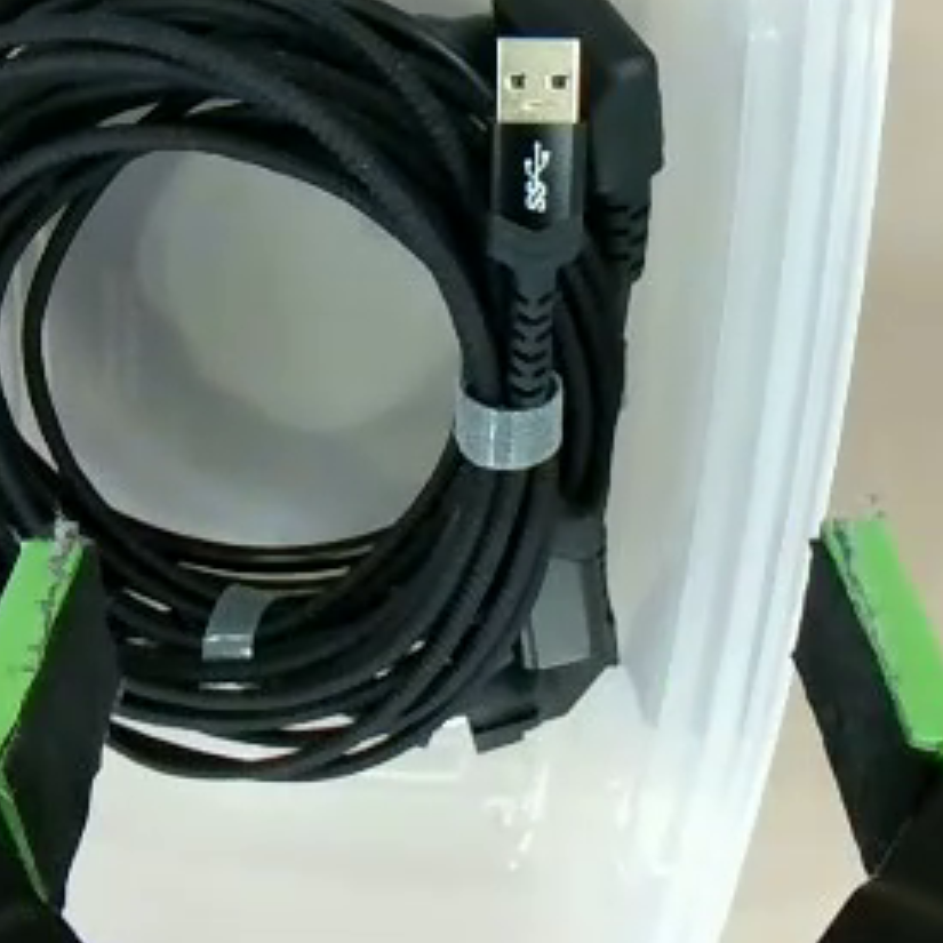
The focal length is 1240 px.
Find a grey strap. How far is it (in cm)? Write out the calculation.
Location: (502, 437)
Opposite edges: (453, 434), (559, 422)
Size in the image = sqrt((559 - 453)**2 + (434 - 422)**2) = 107 px
Physical size ~ 1.9 cm
Depth = focal length * physical size / size in the image = 1240 * 1.9 / 107 = 22.0 cm
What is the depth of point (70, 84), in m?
0.231
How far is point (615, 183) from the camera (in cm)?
20.8
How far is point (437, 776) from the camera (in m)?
0.317
